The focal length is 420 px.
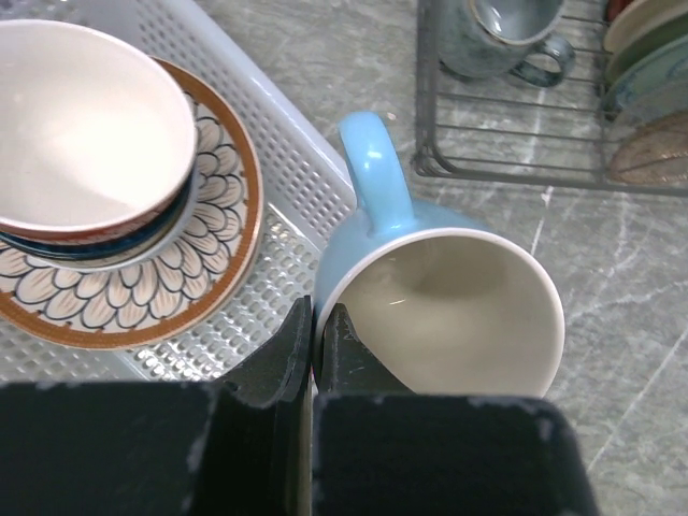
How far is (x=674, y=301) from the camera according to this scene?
0.440 m

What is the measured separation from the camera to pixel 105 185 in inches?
9.59

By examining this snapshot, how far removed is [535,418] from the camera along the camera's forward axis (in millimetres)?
33

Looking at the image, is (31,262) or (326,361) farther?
(31,262)

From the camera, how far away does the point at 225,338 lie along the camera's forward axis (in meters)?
0.362

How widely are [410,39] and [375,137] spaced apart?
0.345m

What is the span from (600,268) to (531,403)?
18.38 inches

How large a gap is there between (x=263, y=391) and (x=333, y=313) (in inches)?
2.18

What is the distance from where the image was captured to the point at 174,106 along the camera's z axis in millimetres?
225

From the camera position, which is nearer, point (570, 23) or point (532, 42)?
point (532, 42)

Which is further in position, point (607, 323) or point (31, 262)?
point (607, 323)

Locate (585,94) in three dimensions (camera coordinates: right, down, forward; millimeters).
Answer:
(252, -173, 432)

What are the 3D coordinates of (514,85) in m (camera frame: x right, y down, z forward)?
(0.173, -0.177, 0.421)

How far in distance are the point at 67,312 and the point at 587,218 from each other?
470 mm

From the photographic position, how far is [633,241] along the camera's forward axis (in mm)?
436

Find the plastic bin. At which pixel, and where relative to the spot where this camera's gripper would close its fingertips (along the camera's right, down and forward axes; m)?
(291,161), offset (-0.032, -0.091, 0.163)

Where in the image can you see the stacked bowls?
(75,119)

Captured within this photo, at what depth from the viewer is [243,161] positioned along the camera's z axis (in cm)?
30.3

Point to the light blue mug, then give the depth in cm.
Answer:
[452, 312], 18.2 cm

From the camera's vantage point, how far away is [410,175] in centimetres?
40.2
